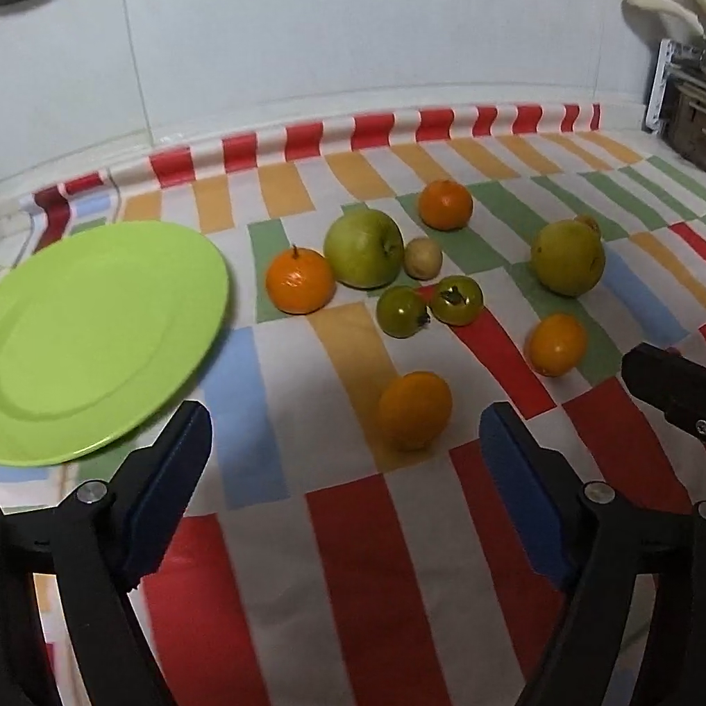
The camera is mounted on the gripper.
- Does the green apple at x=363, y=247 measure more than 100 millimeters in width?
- no
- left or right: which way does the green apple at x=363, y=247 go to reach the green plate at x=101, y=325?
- left
